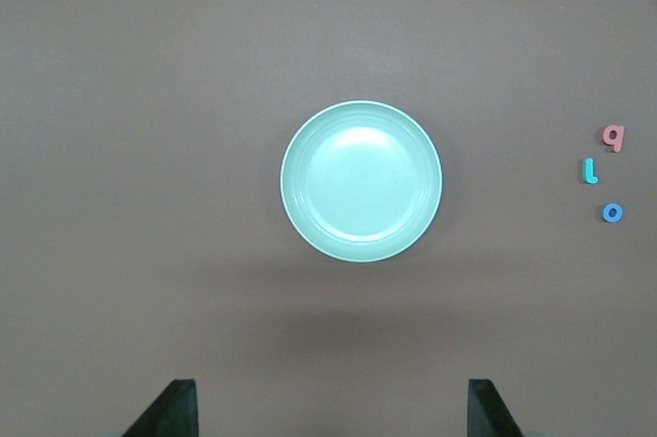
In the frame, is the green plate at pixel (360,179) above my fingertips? Yes.
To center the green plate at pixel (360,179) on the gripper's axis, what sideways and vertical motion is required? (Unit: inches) 0.3 inches right; 2.8 inches up.
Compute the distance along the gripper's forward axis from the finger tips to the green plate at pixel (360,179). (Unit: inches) Approximately 16.6 inches.
